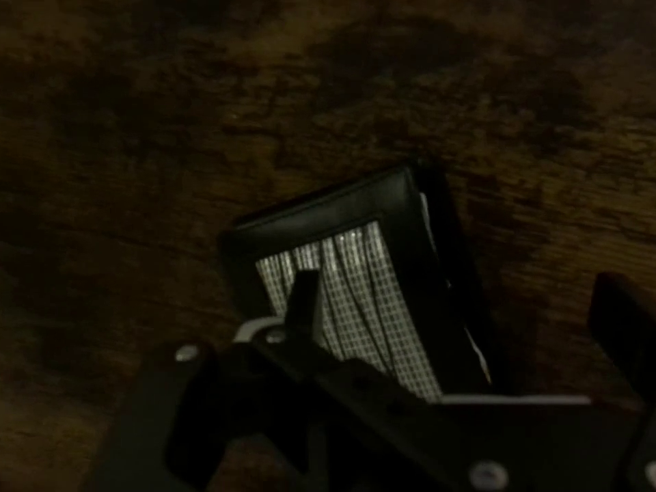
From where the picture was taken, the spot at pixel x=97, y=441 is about 27.3 cm away.
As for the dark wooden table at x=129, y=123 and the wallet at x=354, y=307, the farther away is the dark wooden table.
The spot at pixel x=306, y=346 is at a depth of 11.3 cm.
